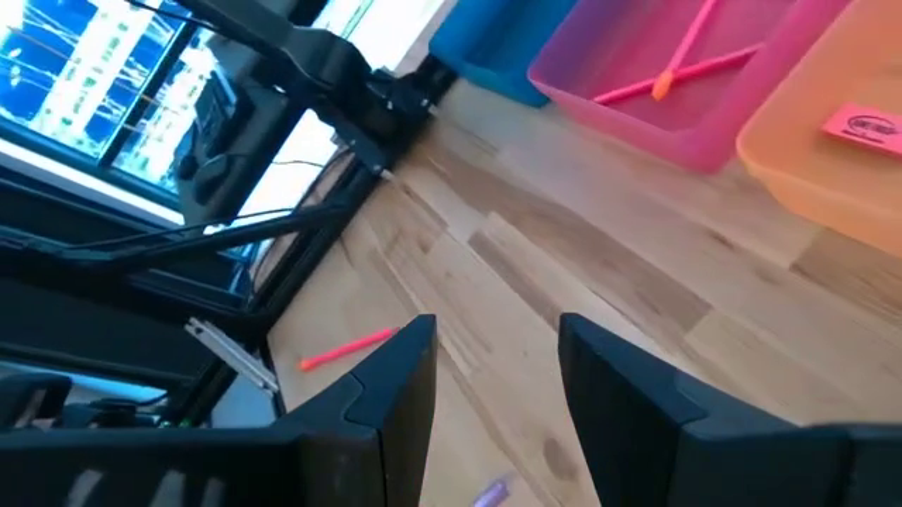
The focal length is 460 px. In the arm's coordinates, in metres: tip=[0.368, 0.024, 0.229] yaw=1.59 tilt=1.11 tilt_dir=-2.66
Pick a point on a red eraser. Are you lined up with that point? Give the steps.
Red eraser: at (863, 126)
Spot straight below the gripper: (756, 457)
Gap right in the image ≈ 0.119 m
Gap up in the image ≈ 0.178 m
Image right, in the arm's axes = (cos(yaw), sin(yaw)) = (cos(1.59), sin(1.59)) = (-0.019, 1.000)
Image up, in the arm's axes = (-sin(yaw), cos(yaw)) = (-1.000, -0.019)
Move = gap right × image right + gap up × image up = 0.119 × (-0.019, 1.000) + 0.178 × (-1.000, -0.019) = (-0.180, 0.116) m
New position = tip + move = (0.368, 0.024) + (-0.180, 0.116) = (0.188, 0.140) m
Distance to move = √((-0.180)² + 0.116²) = 0.214 m
Lined up (within 0.02 m)? 0.214 ≥ 0.02, so no
